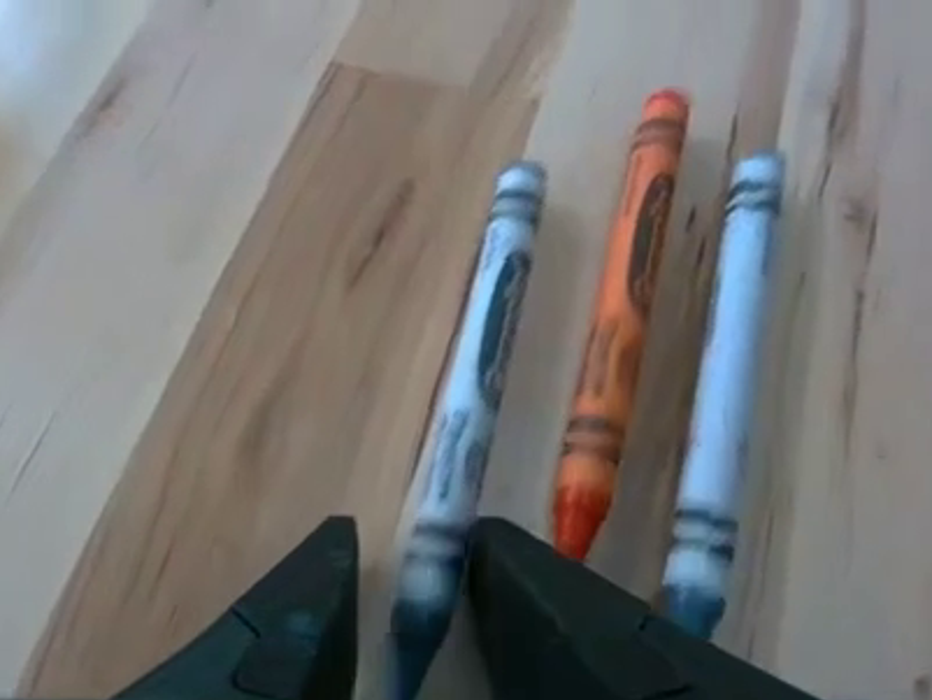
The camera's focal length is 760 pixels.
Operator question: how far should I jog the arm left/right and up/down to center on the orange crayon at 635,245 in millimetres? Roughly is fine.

That's 35mm right and 41mm up.

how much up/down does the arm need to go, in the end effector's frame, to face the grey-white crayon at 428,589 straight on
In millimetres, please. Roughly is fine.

Target offset 2mm down.

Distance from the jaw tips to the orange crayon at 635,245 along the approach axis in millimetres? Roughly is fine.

30mm.

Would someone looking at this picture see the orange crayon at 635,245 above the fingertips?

Yes.

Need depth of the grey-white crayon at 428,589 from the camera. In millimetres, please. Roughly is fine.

104mm or so.

